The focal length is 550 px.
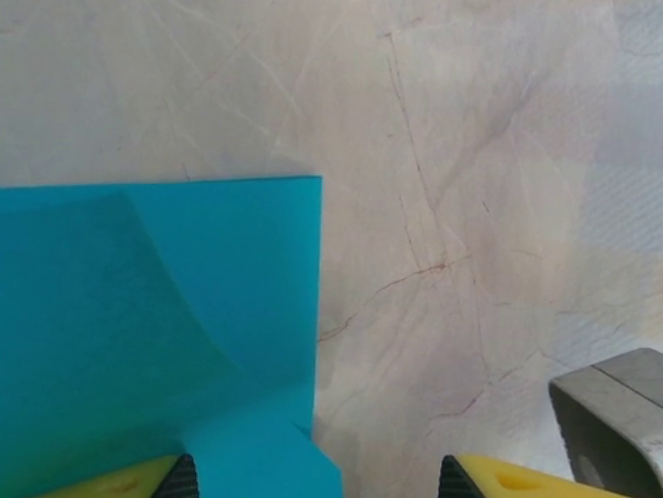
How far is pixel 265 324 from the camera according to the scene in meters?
0.098

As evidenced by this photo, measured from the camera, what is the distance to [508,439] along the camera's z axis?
0.648 feet

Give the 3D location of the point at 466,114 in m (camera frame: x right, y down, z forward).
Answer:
(0.032, -0.032, 0.136)

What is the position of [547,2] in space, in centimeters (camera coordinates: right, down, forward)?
(5.9, -6.7, 15.4)

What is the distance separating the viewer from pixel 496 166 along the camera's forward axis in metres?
0.151

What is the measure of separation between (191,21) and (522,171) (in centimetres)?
11.3

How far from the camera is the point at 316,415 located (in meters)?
0.116

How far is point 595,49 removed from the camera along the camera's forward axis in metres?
0.184

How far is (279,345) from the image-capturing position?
0.333 ft

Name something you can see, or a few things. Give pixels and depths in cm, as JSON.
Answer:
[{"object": "dull brushed-metal block", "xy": [656, 407], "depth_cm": 9.7}, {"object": "tabletop", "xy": [502, 147], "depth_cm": 15.2}]

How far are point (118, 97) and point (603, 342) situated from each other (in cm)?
25.2

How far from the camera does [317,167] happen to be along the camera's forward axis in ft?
0.336

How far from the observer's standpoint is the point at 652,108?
0.241 meters

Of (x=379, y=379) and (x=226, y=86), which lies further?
(x=379, y=379)

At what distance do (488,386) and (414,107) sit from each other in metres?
0.098

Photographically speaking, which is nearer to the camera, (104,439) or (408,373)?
(104,439)

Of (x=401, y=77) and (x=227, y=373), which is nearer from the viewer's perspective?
(x=227, y=373)

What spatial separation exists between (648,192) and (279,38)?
23.3 centimetres
